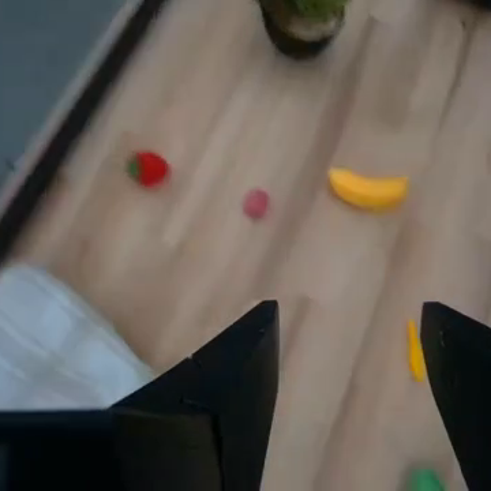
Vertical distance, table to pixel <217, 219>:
0 cm
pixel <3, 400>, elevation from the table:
5 cm
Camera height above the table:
49 cm
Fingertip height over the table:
38 cm
